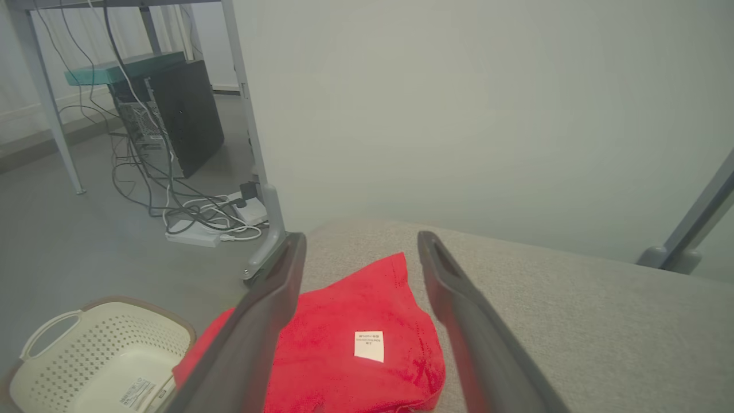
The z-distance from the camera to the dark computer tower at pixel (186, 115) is 129.4 cm.
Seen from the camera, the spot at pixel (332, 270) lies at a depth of 35.3 cm.
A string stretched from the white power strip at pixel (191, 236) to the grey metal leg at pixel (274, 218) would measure 35.1 cm.
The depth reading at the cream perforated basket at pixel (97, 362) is 57.4 cm.
